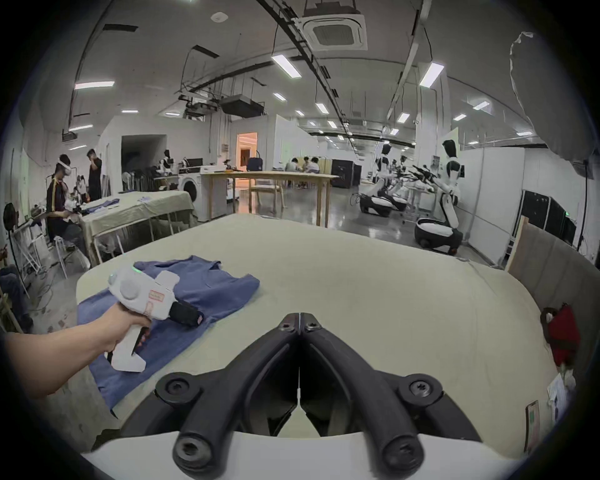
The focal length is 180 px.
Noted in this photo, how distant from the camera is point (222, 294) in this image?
0.41 meters

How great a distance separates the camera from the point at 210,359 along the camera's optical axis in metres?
0.26

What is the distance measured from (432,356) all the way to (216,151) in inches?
327.25

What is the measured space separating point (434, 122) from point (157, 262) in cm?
663.5

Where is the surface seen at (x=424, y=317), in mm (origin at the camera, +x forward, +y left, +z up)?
(388, -348, -217)

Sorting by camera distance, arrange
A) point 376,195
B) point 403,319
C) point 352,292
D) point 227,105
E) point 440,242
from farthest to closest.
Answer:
point 227,105
point 376,195
point 440,242
point 352,292
point 403,319

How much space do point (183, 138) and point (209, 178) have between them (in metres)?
5.63

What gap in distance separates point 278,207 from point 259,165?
123.4 centimetres

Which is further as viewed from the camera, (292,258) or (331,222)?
(331,222)

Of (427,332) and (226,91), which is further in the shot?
(226,91)

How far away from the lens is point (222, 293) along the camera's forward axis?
414 mm

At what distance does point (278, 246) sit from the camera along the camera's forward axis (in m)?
0.78

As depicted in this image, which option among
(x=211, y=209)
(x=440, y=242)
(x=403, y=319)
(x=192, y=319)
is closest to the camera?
(x=192, y=319)

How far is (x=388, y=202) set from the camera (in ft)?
10.91

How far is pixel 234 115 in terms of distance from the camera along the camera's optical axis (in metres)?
6.18

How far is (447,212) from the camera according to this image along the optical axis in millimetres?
1818

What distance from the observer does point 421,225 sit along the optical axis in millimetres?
2051

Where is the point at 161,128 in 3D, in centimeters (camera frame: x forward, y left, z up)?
(436.1, 516.6, 417.5)

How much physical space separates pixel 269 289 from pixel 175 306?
0.26m

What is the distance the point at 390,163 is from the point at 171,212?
3.85 m

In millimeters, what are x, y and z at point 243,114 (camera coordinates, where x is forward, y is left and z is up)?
(5776, 2274, 5091)

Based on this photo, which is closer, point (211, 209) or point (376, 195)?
point (211, 209)

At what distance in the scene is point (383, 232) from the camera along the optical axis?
8.394 feet
